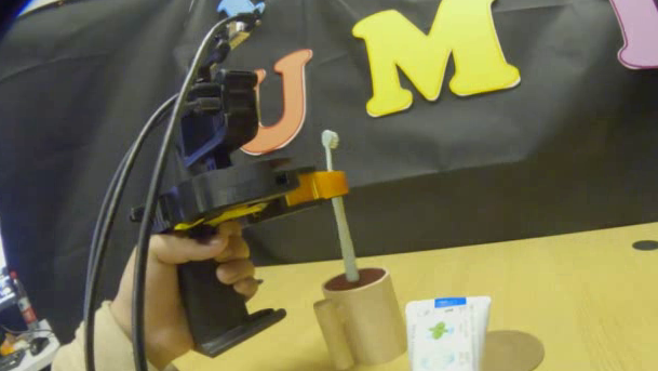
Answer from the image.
Comparing the tan cup at (362,318) with the surface at (502,270), the nearer to the camera is the tan cup at (362,318).
The camera is separated from the round brown coaster at (513,354) by nine inches.
The nearer to the camera, of the surface at (574,328) and the surface at (499,309), is the surface at (574,328).
Checking the surface at (508,18) against the surface at (588,111), the farther from the camera turns out to be the surface at (508,18).
From the lens, the surface at (625,172) is about eighteen inches away.
The z-distance from the camera to the surface at (340,77) is thirty-two inches.
